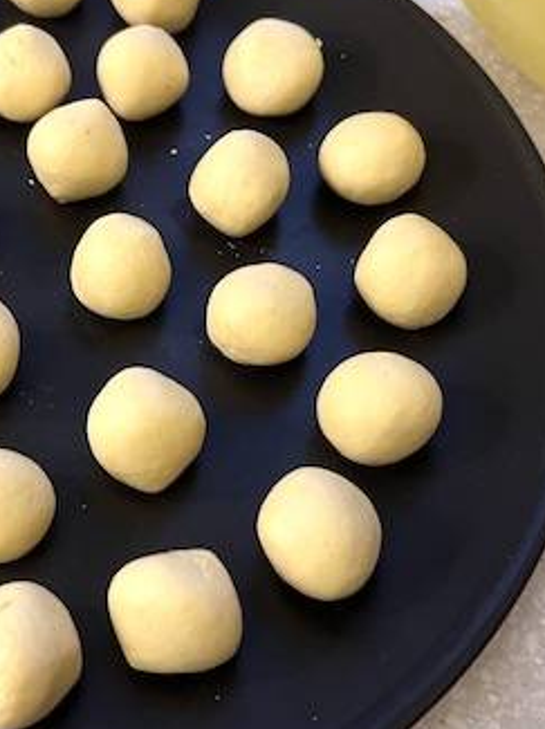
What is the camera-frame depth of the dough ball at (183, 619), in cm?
24.0
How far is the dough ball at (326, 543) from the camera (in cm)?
24.8
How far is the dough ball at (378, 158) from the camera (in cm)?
30.4
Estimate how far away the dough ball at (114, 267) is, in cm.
28.9
